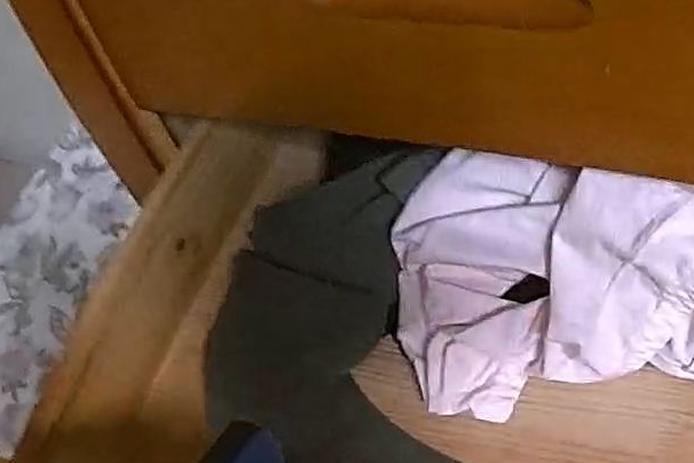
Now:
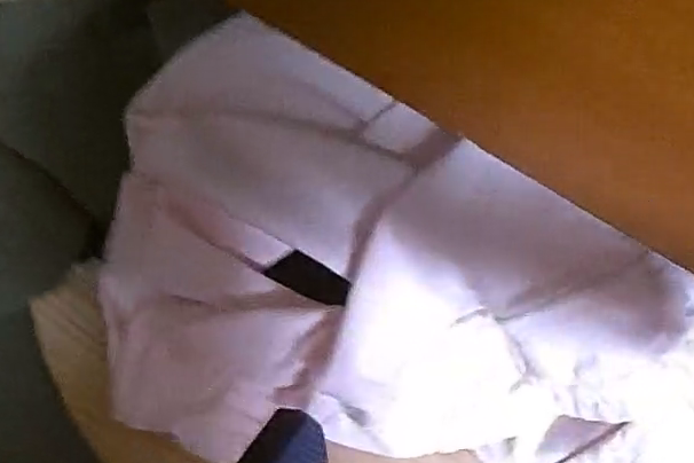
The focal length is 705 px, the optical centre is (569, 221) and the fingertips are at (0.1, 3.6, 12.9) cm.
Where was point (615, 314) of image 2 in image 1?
[685, 230]
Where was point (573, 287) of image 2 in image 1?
[657, 225]
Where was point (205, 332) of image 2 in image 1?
[473, 340]
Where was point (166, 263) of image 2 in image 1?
[440, 308]
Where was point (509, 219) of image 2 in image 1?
[615, 205]
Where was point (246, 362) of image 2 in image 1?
[503, 347]
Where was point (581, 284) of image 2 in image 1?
[661, 221]
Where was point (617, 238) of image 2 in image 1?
[672, 193]
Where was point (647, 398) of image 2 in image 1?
out of view
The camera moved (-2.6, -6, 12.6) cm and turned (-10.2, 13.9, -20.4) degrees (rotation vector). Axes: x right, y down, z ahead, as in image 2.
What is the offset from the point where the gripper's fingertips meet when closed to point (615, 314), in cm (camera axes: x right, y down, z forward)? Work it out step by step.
Same point in image 1: (685, 230)
Lens distortion: small
With the camera's turn undone = (685, 230) rotated by (10.2, -13.9, 20.4) degrees = (528, 116)
Shift in y = 116 - 314 = -198 px
Pixels from centre = 116 - 221 = -105 px
Depth = (focal length * move down - pixels from centre * move ahead) / shift = (705 * (-6) - (-105) * 12.6) / (-198) = (-4230 - (-1323)) / (-198) = -2907 / (-198) = 14.7 cm
Right of the camera = (x - centre x) * depth / focal length = (615 - 569) * 14.7 / 705 = 1.0 cm
Down from the camera = (y - centre y) * depth / focal length = (314 - 221) * 14.7 / 705 = 1.9 cm
Offset = (right, down, depth) - fingertips = (1.0, 1.9, 14.7) - (0.1, 3.6, 12.9) = (0.9, -1.7, 1.8) cm
Is that point where the fingertips would close? no
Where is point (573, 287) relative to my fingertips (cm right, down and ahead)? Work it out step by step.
Same point in image 1: (657, 225)
Lens distortion: small
With the camera's turn undone = (657, 225) rotated by (10.2, -13.9, 20.4) degrees = (504, 101)
Shift in y = 101 - 287 = -186 px
Pixels from centre = 101 - 221 = -120 px
Depth = (focal length * move down - pixels from centre * move ahead) / shift = (705 * (-6) - (-120) * 12.6) / (-186) = (-4230 - (-1512)) / (-186) = -2718 / (-186) = 14.6 cm
Right of the camera = (x - centre x) * depth / focal length = (573 - 569) * 14.6 / 705 = 0.1 cm
Down from the camera = (y - centre y) * depth / focal length = (287 - 221) * 14.6 / 705 = 1.4 cm
Offset = (right, down, depth) - fingertips = (0.1, 1.4, 14.6) - (0.1, 3.6, 12.9) = (0.0, -2.2, 1.7) cm
Is that point where the fingertips would close? no
